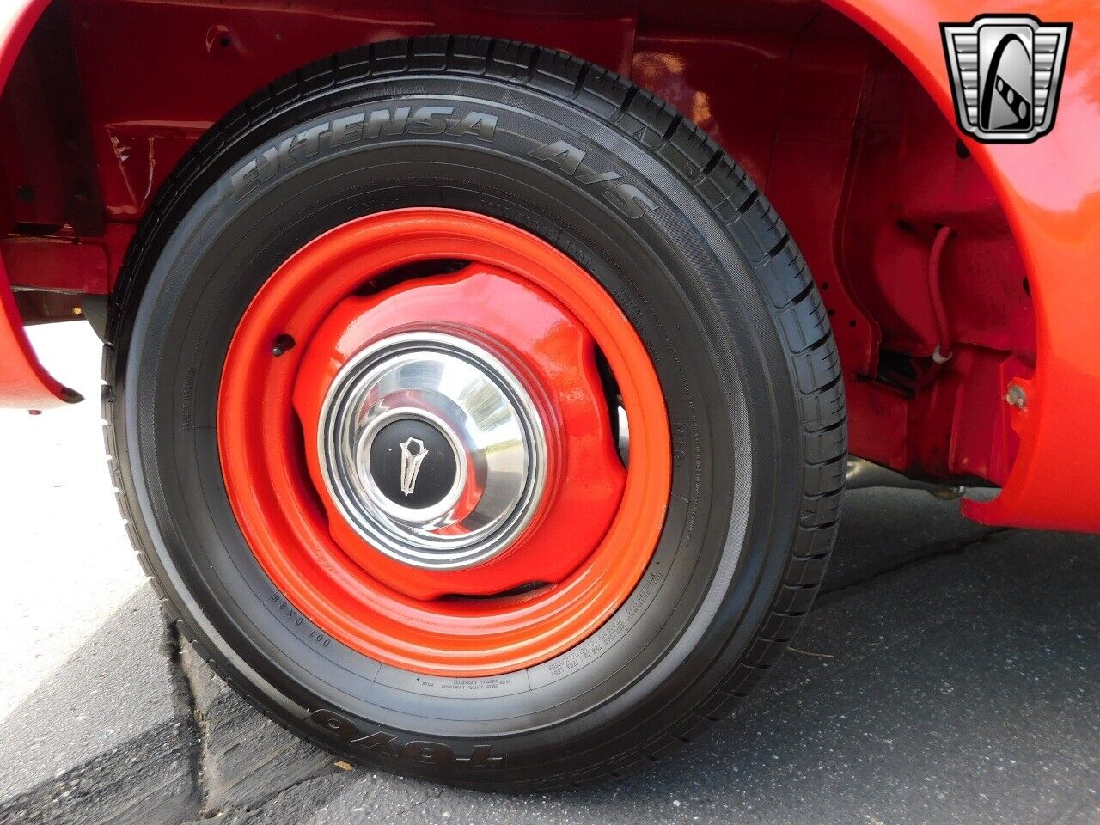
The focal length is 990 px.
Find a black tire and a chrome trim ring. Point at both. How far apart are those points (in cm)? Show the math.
Black tire: pixel (653, 273), depth ≈ 78.8 cm
Chrome trim ring: pixel (462, 426), depth ≈ 86.7 cm
Gap in the image plane ≈ 20.1 cm
Depth gap = 86.7 - 78.8 = 7.9 cm
Total distance = √(gap in the image plane² + depth gap²) = √(20.1² + 7.9²) = 21.6 cm
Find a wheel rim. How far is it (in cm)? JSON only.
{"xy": [443, 443], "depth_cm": 86.7}
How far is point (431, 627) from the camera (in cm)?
94.7
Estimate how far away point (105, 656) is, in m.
1.137
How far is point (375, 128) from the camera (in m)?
0.797
